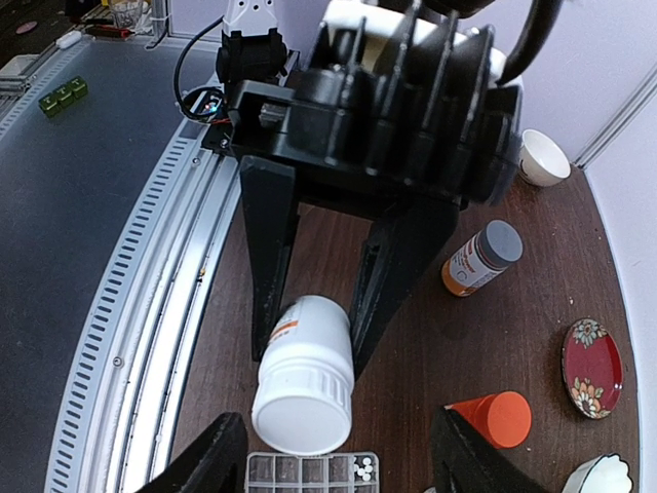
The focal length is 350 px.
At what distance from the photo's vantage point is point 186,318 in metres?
0.340

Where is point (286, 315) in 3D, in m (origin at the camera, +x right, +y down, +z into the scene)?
(-0.017, 0.027, 0.127)

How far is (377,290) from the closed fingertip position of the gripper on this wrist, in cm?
5.1

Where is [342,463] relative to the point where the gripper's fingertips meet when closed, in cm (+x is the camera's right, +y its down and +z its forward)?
(0.7, 16.3, 20.6)

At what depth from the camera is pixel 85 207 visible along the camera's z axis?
36.8cm

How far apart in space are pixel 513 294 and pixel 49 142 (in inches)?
28.97

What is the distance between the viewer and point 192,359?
0.321 meters

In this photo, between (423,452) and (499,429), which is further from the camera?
(423,452)

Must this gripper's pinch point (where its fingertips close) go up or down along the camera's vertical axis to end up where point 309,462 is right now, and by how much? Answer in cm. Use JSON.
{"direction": "down", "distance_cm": 15.8}

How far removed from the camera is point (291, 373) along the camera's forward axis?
9.4cm

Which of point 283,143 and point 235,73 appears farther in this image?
point 235,73

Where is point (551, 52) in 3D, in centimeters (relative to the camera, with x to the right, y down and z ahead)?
(42.7, -37.3, 51.7)

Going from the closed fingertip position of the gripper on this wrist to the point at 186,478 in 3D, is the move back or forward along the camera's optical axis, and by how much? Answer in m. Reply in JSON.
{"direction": "back", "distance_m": 0.033}

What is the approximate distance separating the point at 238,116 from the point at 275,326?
0.078m

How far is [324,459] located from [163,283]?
0.820 ft

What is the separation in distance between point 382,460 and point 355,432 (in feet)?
0.140

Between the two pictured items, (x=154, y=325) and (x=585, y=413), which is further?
(x=585, y=413)

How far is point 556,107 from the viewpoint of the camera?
0.620 m

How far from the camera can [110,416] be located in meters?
0.268

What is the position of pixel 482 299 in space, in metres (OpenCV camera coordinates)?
(0.200, 0.074, 0.433)

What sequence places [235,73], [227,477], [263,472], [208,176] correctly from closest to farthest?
[227,477] < [263,472] < [235,73] < [208,176]

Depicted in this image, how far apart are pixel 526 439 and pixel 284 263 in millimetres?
419

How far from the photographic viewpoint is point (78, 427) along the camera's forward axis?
25.2 cm

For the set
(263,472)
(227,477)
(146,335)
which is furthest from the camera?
(146,335)

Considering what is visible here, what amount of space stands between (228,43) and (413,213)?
372 mm

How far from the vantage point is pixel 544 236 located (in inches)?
20.61

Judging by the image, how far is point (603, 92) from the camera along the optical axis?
556 mm
